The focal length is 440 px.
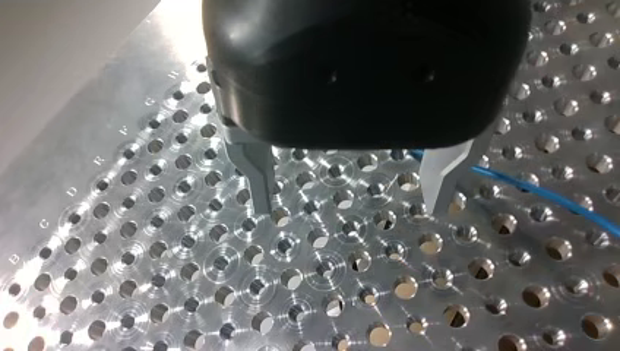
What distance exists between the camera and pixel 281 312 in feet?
0.578

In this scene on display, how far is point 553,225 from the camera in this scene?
0.549 feet

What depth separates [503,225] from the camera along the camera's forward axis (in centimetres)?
17.3

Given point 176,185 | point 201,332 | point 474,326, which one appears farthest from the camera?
point 176,185

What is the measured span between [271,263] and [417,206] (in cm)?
6.5

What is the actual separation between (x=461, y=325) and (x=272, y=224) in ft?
0.281

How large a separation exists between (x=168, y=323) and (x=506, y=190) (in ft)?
0.483

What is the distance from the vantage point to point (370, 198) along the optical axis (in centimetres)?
18.9

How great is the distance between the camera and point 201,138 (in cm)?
22.3

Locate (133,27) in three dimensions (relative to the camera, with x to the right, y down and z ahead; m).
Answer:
(-0.111, -0.100, 0.275)

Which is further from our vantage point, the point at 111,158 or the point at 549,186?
the point at 111,158

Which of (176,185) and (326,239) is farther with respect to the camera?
(176,185)

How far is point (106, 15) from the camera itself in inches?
11.21

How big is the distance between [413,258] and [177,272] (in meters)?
0.100

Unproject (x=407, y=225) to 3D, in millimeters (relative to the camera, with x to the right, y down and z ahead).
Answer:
(37, 15, 180)

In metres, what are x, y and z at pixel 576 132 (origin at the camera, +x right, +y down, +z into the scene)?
(0.106, -0.023, 0.181)

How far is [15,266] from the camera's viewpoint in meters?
0.214

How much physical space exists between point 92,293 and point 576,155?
8.34 inches

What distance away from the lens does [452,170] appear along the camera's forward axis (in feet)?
0.486

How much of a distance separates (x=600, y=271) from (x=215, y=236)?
0.151m

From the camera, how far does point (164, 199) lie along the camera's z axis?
212mm

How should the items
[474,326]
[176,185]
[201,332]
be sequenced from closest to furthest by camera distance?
[474,326]
[201,332]
[176,185]
